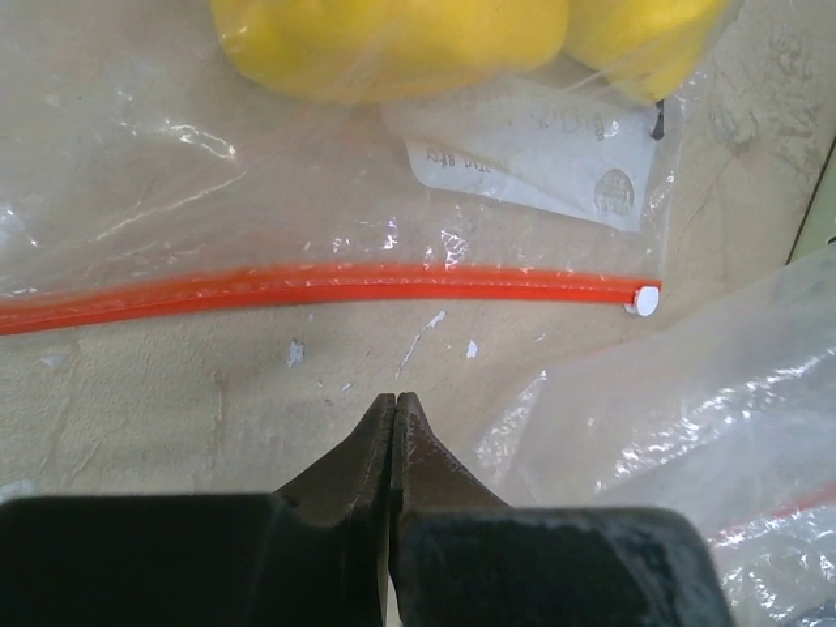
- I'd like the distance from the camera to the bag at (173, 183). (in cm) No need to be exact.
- The depth is 14 cm.
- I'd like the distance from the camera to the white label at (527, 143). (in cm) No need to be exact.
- The depth is 19 cm.
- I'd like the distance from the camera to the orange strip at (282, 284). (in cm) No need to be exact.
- The depth is 15 cm.
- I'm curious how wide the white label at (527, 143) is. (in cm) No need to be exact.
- I'd estimate 5 cm.
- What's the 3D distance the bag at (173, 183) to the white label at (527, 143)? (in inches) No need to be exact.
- Around 5 in.
